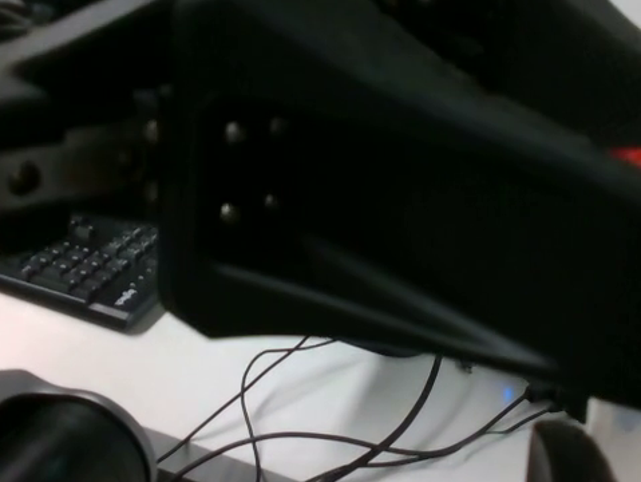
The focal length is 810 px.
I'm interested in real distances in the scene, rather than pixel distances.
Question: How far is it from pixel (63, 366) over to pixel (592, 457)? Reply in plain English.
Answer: Looks like 560 mm.

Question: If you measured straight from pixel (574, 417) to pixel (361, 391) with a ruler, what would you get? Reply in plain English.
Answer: About 178 mm, straight-line.

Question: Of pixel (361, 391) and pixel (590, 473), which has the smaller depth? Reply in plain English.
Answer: Looks like pixel (590, 473).

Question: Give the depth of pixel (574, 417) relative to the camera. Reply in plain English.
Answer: It's 659 mm away.

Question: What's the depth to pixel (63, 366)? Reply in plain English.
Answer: 609 mm.

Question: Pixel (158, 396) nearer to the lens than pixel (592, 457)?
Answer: no

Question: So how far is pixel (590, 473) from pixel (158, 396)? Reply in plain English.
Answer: approx 529 mm

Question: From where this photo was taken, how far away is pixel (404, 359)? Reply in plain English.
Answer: Pixel (404, 359) sits about 694 mm away.

